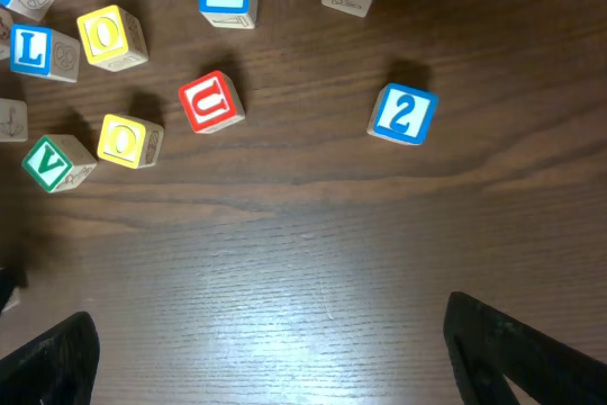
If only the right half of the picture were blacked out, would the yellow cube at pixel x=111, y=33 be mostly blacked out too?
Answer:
no
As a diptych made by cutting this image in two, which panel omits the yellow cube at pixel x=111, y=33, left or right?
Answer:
right
